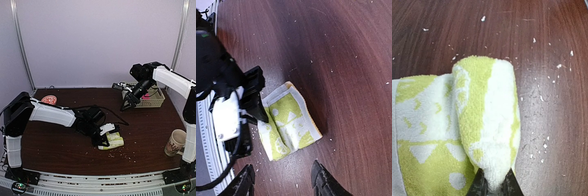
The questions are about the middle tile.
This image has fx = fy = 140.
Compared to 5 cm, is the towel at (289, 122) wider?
yes
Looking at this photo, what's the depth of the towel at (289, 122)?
263 mm
